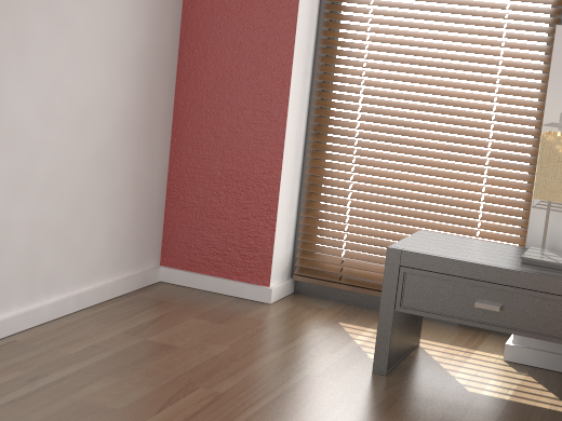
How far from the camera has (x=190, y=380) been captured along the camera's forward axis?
2.94 metres

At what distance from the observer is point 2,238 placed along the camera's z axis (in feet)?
10.2

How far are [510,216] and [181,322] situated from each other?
1312 mm

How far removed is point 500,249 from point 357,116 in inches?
36.1

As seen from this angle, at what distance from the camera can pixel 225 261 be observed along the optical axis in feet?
12.9

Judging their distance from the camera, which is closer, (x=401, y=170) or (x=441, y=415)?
(x=441, y=415)

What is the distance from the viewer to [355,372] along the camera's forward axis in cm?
312

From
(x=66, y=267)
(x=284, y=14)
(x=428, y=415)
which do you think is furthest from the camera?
(x=284, y=14)

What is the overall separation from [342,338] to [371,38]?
1.18m

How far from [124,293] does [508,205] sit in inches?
59.7

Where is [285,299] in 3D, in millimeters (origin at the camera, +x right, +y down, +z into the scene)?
(22, 363, 3936)

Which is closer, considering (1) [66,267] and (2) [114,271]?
(1) [66,267]

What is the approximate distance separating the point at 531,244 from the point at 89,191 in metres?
1.58

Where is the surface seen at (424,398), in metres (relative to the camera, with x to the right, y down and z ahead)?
(0.44, 0.58, 2.94)

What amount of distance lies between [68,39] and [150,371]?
1.13 m

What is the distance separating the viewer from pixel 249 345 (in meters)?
3.31

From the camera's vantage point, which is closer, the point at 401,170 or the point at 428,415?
the point at 428,415

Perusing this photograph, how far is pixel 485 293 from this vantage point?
2956 mm

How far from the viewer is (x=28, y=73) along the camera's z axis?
122 inches

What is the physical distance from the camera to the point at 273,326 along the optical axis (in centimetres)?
355

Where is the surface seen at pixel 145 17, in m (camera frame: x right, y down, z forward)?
(-0.50, -0.72, 3.64)

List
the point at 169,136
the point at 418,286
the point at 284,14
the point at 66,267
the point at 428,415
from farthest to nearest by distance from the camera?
the point at 169,136
the point at 284,14
the point at 66,267
the point at 418,286
the point at 428,415

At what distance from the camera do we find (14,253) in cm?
319
